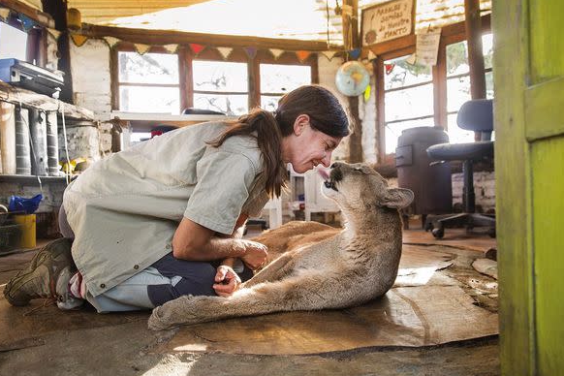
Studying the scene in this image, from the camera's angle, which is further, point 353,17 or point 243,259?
point 353,17

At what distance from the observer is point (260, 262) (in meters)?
2.94

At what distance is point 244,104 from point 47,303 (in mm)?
8439

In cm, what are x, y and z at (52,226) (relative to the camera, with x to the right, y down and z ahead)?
(-413, 69, 823)

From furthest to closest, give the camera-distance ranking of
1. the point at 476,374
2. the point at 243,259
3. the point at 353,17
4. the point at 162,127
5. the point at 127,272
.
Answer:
the point at 353,17 > the point at 162,127 > the point at 243,259 > the point at 127,272 > the point at 476,374

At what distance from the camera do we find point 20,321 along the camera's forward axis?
2.45 meters

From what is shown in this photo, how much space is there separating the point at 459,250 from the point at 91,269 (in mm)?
4203

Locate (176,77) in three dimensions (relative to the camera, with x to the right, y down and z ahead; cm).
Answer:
(-235, -248, 1027)

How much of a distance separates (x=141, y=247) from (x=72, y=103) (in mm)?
8118

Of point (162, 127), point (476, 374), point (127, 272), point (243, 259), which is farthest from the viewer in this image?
point (162, 127)

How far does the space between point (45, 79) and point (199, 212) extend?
6.60m

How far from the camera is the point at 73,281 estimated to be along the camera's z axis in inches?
103

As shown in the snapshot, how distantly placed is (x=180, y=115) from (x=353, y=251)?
250 inches

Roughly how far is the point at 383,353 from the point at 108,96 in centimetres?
925

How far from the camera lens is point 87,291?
8.36 ft

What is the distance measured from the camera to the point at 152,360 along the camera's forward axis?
1.82 metres

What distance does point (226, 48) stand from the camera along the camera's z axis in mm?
10557

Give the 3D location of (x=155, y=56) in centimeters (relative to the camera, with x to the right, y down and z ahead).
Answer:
(-280, -291, 1019)

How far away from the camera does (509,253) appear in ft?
3.76

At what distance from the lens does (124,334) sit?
85.2 inches

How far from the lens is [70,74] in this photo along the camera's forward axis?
9.53m

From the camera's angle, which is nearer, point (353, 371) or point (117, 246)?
point (353, 371)
